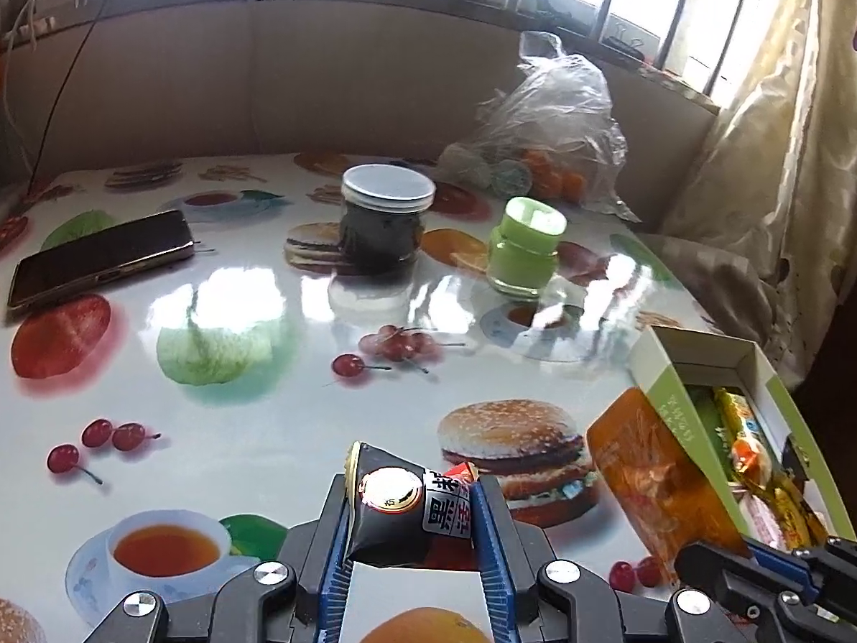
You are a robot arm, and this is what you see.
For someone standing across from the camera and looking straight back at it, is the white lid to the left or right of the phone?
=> Left.
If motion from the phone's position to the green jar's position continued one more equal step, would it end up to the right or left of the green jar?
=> Right.
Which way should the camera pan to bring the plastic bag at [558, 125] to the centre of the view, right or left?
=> Right.
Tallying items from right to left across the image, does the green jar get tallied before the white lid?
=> Yes.
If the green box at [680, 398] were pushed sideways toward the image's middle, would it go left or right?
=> Left.
